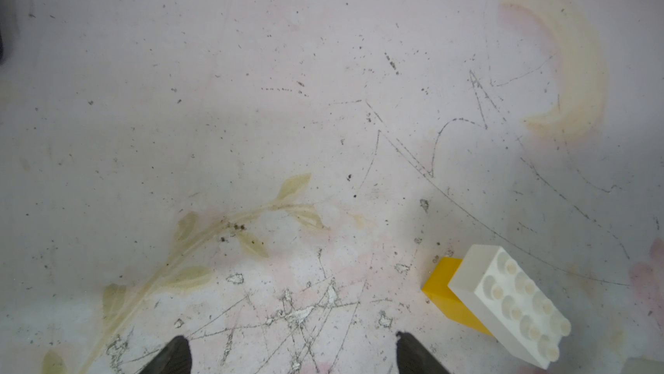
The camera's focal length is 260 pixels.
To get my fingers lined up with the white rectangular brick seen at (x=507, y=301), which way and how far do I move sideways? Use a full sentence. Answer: Measured sideways from the fingers, the position of the white rectangular brick seen at (x=507, y=301) is 118 mm right.
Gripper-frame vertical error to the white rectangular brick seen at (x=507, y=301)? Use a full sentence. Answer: The TCP, moving up or down in gripper coordinates to center on the white rectangular brick seen at (x=507, y=301), needs to go 23 mm down.
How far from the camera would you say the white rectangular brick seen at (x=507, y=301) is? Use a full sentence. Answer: The white rectangular brick seen at (x=507, y=301) lies at roughly 144 mm from the camera.
